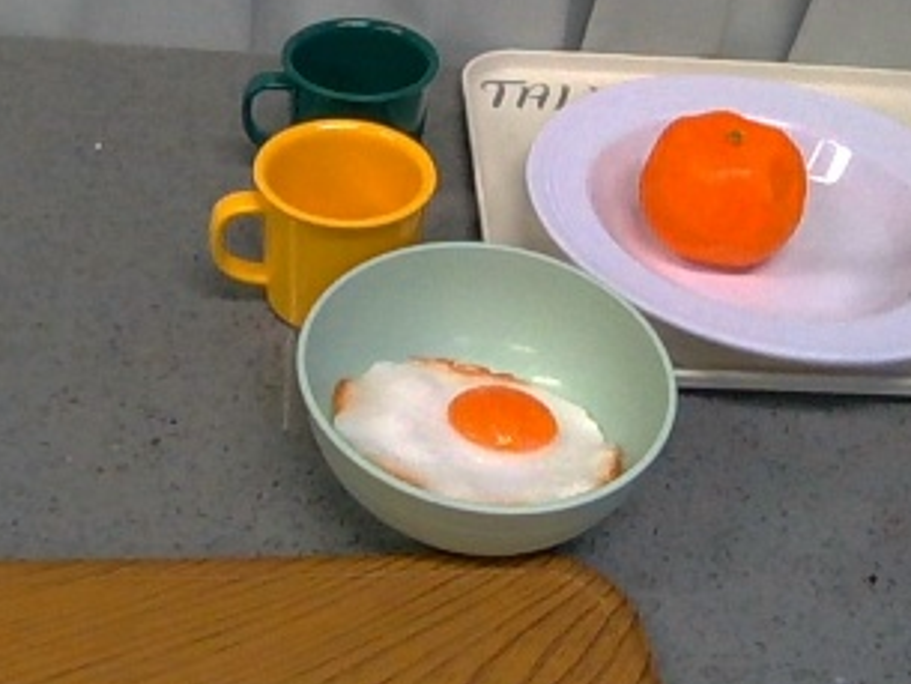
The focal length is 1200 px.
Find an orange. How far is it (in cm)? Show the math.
Position in the image: (727, 183)
Opposite edges: (640, 189), (804, 189)
Size in the image = 804 - 640 = 164 px
Physical size ≈ 7.2 cm
Depth = focal length × physical size / size in the image = 1200 × 7.2 / 164 = 52.7 cm
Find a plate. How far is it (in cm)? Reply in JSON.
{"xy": [873, 282], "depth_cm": 56.2}
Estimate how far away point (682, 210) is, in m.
0.540
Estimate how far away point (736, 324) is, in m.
0.492
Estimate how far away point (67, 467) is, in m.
0.445
